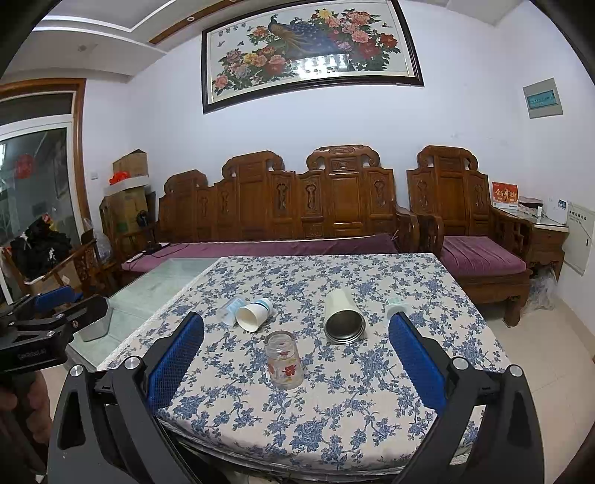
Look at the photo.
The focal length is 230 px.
Input: How much further from the lens than the cream metal cup at [344, 317] is point [103, 235]? (in m)
Output: It's 1.0 m farther away.
Input: Where along the depth axis is the blue flower cloth at [372, 421], counting from the camera? (in m)
Output: 0.3 m.
Input: Find the real distance, not the image one, between point [290, 103] and the cream metal cup at [344, 317]. (in m)
Output: Straight line: 1.6 m.
